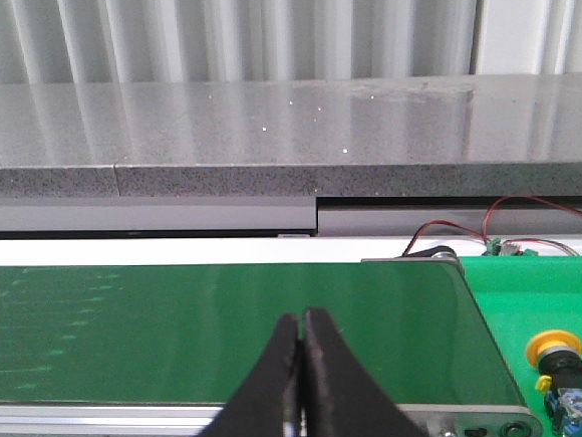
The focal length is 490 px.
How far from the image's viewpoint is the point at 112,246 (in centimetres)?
58.6

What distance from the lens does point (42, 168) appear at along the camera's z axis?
0.563 metres

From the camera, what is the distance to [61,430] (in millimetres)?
274

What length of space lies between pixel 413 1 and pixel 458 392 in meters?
0.862

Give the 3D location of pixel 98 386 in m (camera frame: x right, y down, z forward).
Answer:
(-0.108, 0.094, 0.283)

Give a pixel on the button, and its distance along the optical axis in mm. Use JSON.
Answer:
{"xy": [568, 371], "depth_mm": 335}

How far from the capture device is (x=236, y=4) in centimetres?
98.1

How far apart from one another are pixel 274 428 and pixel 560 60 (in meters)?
1.085

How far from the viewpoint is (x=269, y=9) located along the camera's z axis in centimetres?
97.3

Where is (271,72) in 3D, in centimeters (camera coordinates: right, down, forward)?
(-4.1, -30.3, 102.9)

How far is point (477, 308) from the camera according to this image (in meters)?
0.336

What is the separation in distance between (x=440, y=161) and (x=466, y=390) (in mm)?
320

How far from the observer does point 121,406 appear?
27.1 centimetres

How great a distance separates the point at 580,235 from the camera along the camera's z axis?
0.572 m

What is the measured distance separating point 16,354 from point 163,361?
0.094 m

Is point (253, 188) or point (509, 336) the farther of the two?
point (253, 188)

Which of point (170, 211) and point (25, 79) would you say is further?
point (25, 79)
